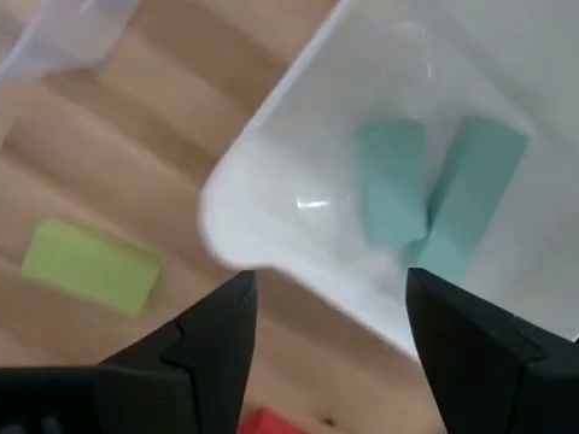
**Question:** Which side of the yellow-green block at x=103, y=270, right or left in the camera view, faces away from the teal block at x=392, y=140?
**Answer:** left

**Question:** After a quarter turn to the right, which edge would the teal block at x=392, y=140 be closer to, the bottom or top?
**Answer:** bottom

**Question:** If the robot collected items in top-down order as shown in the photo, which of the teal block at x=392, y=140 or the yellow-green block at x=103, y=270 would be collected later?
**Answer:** the yellow-green block

